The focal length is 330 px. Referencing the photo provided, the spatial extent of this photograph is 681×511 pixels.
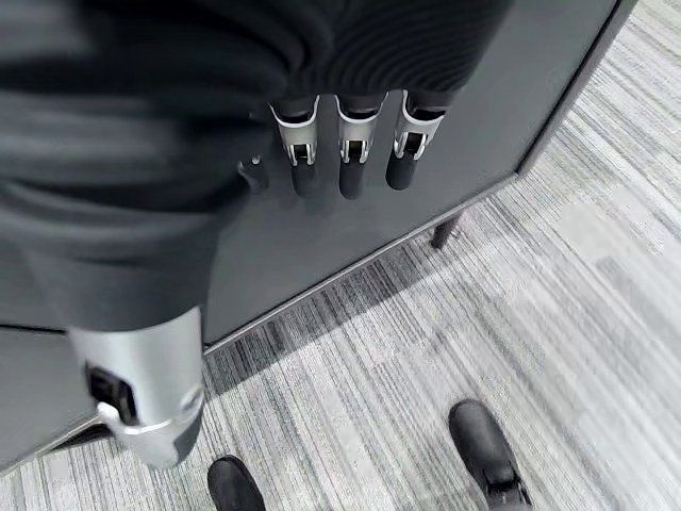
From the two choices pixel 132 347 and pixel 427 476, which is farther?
pixel 427 476

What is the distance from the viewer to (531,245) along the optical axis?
561mm

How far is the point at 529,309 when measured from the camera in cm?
53.1

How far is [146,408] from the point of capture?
0.250ft

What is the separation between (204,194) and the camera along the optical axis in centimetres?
6.1

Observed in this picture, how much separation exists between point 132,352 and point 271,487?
559mm

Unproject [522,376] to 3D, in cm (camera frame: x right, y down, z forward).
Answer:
(30.3, 15.9, 50.6)

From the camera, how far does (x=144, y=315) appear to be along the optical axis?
0.065 meters

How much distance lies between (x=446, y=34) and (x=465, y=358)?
0.533 meters

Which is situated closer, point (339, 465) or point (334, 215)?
point (334, 215)

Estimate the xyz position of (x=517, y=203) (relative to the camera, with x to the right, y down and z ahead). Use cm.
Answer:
(34.2, -12.1, 58.6)

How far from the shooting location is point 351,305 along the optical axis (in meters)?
0.578

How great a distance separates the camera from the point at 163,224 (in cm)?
5.7

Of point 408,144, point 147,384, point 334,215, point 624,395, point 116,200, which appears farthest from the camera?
point 624,395

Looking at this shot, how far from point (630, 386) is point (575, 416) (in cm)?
9.2

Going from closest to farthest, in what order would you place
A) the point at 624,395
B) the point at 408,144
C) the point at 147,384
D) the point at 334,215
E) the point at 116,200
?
1. the point at 116,200
2. the point at 147,384
3. the point at 408,144
4. the point at 334,215
5. the point at 624,395

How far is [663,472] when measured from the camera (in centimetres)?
44.0

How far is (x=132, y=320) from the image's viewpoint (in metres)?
0.064

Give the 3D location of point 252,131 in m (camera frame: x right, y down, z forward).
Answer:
(-0.014, -0.027, 0.065)

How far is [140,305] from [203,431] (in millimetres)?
589

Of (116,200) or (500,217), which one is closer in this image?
(116,200)

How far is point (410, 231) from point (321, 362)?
0.301 meters

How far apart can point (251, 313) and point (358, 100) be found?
0.857 ft
